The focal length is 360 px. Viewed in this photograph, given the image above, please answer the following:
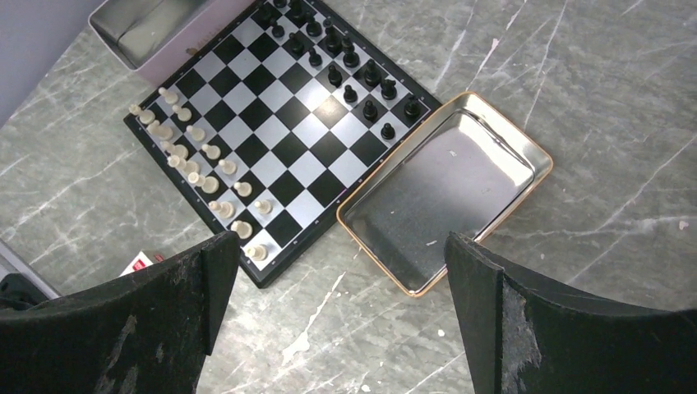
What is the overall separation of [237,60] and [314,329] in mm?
332

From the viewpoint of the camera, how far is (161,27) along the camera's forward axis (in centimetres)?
48.4

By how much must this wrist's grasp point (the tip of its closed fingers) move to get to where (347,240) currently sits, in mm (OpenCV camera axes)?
(-3, 31, 244)

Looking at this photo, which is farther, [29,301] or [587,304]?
[29,301]

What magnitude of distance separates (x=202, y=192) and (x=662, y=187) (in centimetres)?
49.4

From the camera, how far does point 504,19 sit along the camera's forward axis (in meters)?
0.424

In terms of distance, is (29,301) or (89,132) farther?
(89,132)

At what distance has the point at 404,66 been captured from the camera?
0.428 m

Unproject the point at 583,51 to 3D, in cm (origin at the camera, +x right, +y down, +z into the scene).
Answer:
(26.2, -16.5, 40.4)

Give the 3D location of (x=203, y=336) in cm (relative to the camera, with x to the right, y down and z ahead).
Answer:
(-4.9, 4.5, 11.4)

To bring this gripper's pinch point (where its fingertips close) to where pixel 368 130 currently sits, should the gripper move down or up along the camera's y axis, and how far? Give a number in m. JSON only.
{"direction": "up", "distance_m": 0.091}

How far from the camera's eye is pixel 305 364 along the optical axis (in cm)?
37.1

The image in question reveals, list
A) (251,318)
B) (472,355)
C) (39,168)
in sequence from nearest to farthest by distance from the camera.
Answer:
(472,355) < (251,318) < (39,168)

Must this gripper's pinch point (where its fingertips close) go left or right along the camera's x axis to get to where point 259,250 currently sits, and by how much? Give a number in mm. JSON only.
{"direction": "left", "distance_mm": 95}

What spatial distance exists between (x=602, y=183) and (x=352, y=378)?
1.087 feet

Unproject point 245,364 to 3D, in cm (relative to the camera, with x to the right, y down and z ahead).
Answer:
(-11.7, 18.1, 37.9)

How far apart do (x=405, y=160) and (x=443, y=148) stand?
44mm

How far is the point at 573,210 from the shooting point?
37.0cm

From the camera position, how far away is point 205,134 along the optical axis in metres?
0.422

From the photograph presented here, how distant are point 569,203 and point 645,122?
124 millimetres

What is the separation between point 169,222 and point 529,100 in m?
0.441

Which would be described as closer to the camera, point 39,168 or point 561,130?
point 561,130

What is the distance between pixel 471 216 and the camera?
0.378 meters

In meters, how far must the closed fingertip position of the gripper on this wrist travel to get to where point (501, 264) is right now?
0.067

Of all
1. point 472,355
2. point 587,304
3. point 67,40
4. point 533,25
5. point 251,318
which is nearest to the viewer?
point 587,304

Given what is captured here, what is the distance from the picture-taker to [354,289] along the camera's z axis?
381 millimetres

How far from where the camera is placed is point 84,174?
1.483 feet
